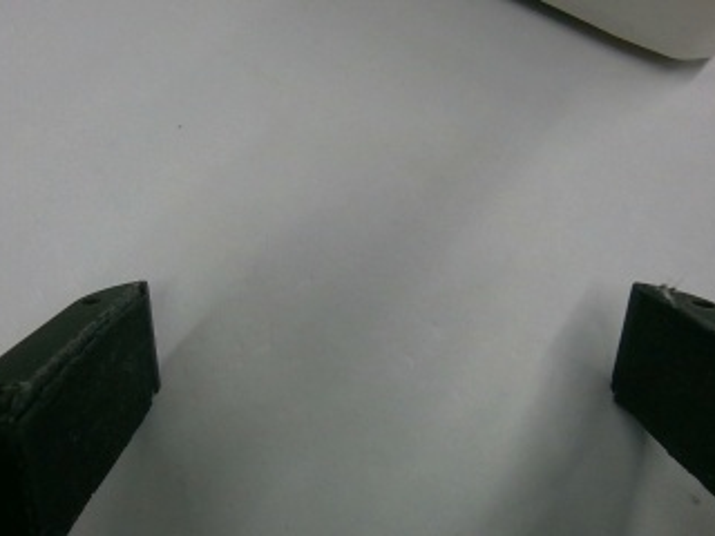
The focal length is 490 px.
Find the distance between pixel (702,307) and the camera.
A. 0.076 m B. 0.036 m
A
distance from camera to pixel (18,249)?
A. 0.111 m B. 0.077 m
A
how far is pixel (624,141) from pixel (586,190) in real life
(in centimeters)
2.0 cm
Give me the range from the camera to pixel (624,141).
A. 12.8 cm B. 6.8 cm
A
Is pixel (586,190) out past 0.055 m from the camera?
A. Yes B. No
A
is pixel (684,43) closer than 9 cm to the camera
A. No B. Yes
A
